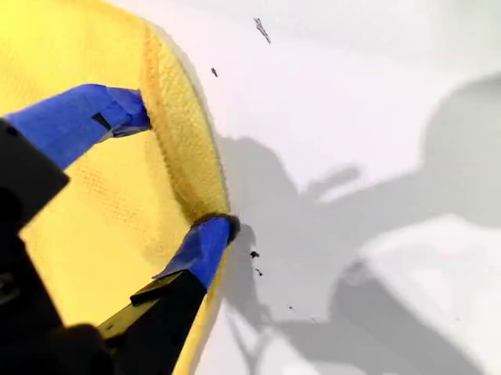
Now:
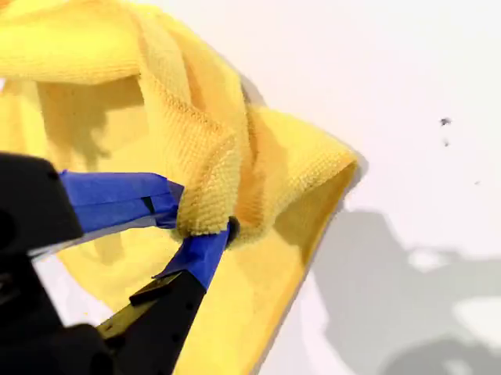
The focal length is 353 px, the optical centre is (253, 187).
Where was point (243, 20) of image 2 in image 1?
hidden
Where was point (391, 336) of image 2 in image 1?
out of view
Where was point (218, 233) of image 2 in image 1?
moved
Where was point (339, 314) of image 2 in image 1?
out of view
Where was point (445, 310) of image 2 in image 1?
out of view
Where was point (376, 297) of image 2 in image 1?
out of view
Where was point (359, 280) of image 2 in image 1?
out of view
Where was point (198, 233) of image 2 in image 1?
moved
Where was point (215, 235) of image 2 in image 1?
moved
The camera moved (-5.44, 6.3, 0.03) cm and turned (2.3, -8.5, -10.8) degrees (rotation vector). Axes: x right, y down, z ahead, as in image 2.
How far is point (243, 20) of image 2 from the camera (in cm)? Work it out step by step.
In image 1: hidden, so can't triangulate
Estimated depth ≈ 17.6 cm
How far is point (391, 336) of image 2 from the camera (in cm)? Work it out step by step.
In image 1: out of view, so can't triangulate
Estimated depth ≈ 17.9 cm
